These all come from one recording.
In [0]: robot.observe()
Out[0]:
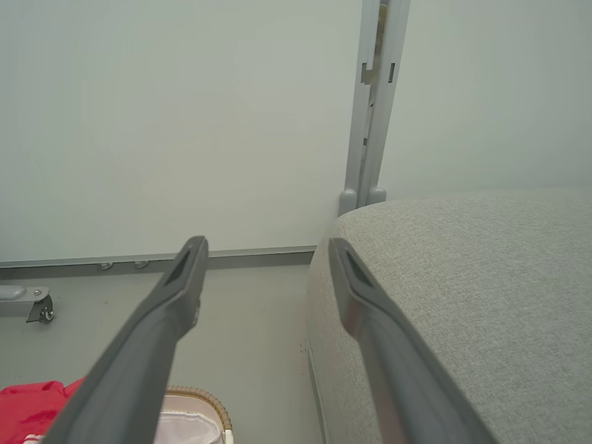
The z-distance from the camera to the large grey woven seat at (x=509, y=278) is 0.297 m.
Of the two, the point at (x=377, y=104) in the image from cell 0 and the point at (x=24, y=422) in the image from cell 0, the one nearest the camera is the point at (x=24, y=422) in the image from cell 0.
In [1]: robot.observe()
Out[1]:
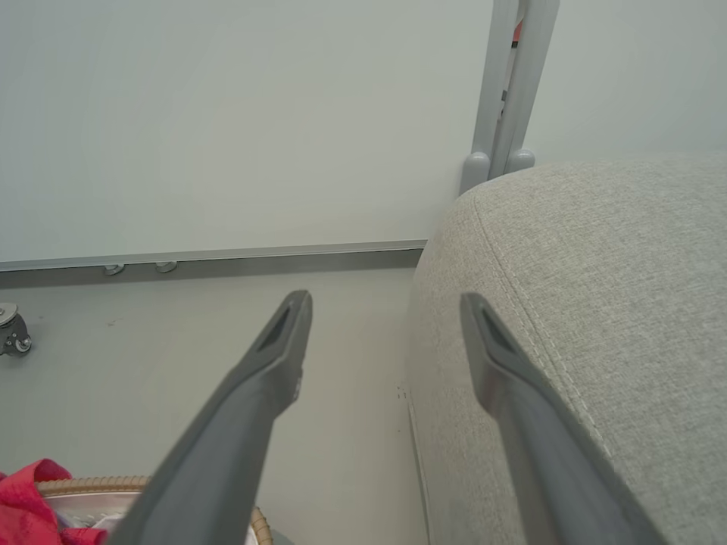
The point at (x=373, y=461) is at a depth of 0.413 m.
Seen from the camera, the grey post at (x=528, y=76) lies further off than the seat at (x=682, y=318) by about 0.341 m.
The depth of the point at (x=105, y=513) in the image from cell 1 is 0.298 m.
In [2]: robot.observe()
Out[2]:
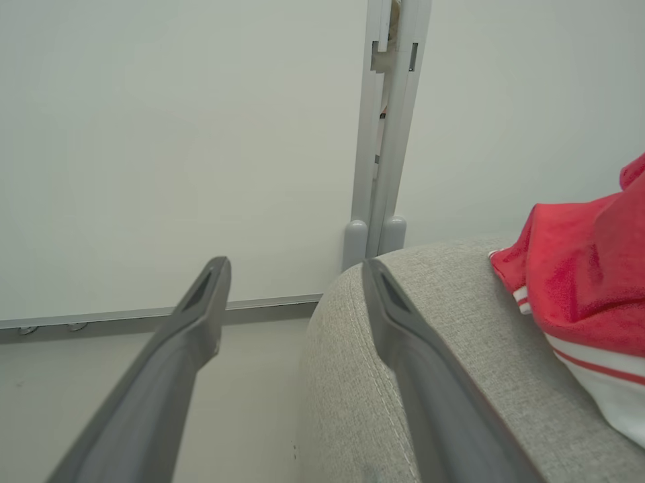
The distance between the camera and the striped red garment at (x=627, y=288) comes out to 0.147 m.
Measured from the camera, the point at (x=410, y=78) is 0.497 m away.
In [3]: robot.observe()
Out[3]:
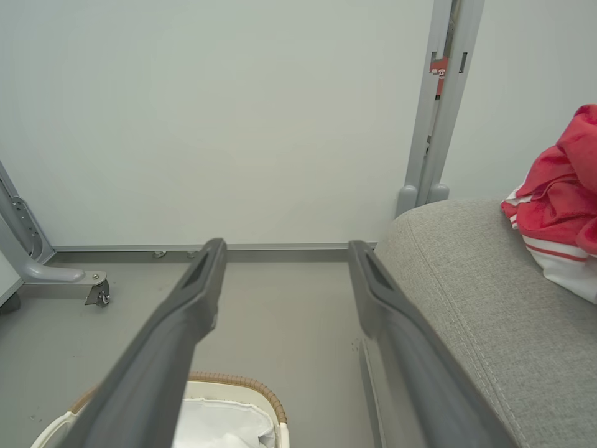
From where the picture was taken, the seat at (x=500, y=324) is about 0.256 m away.
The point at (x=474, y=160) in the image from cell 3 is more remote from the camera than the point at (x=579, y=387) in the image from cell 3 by 0.481 m.
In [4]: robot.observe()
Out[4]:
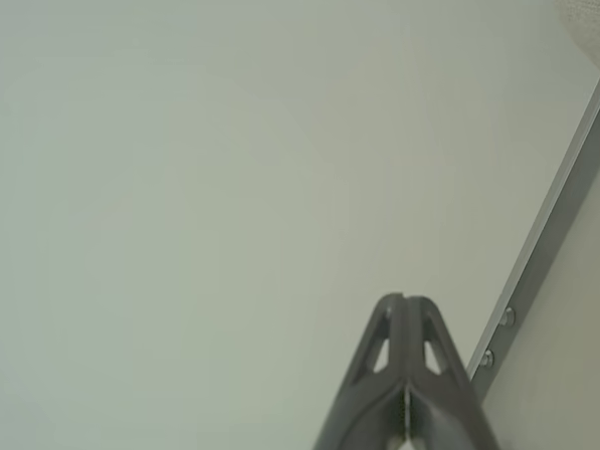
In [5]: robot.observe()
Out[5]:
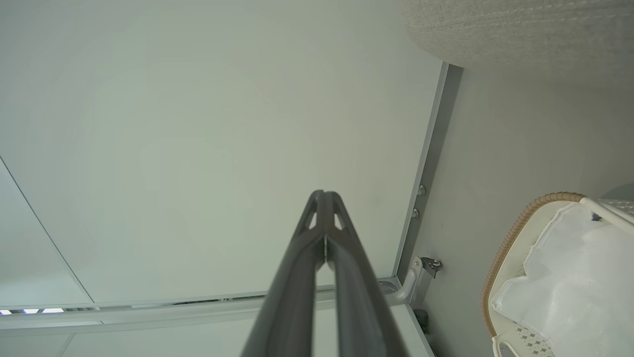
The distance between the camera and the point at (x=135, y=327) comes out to 0.871 m.
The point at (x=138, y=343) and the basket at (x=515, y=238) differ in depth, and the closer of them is the basket at (x=515, y=238).
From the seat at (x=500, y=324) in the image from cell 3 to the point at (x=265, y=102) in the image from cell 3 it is 0.555 m.
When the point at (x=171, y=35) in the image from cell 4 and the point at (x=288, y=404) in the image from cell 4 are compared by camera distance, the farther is the point at (x=288, y=404) in the image from cell 4.
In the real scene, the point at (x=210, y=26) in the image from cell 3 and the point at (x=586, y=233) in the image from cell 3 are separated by 0.624 m, point to point.
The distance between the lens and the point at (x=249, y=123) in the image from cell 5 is 0.658 m.
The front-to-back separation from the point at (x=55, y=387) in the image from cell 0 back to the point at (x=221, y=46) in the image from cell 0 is 0.225 m.
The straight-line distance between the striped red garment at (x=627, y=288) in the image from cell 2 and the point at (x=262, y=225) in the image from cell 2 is 0.468 m.
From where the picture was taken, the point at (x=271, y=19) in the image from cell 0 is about 0.573 m away.
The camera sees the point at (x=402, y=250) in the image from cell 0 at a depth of 0.357 m.
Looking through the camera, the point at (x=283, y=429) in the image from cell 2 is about 0.455 m away.
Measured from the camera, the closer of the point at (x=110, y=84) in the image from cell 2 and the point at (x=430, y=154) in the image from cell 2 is the point at (x=110, y=84) in the image from cell 2.
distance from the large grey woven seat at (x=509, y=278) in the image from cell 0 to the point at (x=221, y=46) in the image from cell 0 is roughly 0.577 m
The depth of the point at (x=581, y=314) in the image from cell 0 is 0.254 m.
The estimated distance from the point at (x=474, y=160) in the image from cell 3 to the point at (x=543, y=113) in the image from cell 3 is 0.143 m.
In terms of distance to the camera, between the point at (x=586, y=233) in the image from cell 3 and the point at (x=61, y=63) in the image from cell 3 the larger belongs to the point at (x=61, y=63) in the image from cell 3.
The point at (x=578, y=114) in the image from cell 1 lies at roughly 0.535 m from the camera.
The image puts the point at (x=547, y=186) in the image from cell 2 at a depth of 0.623 m.
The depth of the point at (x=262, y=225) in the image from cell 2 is 0.553 m.
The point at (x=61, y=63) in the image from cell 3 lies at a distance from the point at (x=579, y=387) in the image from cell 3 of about 0.877 m.
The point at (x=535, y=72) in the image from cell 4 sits 0.645 m from the camera.
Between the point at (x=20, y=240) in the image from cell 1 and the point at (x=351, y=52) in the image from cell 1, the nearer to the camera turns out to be the point at (x=351, y=52) in the image from cell 1.
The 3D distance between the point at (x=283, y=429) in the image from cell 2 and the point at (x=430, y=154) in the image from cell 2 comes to 0.471 m.
